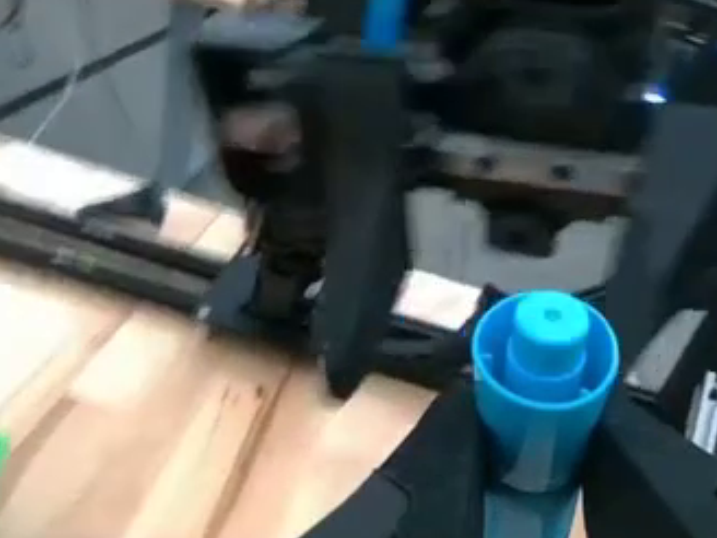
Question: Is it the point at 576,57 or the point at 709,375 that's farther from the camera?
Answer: point at 709,375

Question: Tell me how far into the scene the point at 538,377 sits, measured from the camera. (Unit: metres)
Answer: 0.083

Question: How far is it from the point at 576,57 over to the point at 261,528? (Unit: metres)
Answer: 0.402

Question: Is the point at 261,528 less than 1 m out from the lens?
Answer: Yep.

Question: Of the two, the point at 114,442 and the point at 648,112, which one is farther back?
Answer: point at 114,442

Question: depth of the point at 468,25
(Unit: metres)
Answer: 0.179

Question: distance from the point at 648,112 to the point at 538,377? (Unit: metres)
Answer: 0.114

